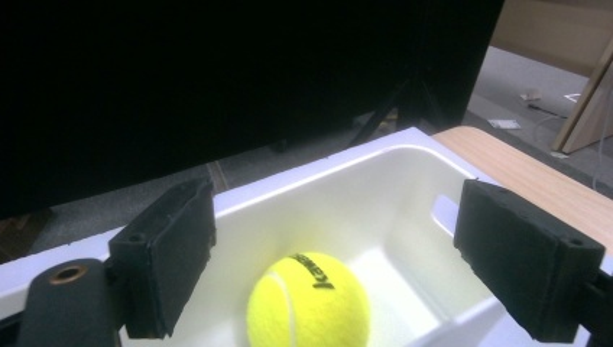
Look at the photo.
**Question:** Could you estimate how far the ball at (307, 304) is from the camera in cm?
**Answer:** 15.0

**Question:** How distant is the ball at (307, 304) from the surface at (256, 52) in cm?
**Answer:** 99.9

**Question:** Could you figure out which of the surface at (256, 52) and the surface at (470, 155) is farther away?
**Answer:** surface at (256, 52)

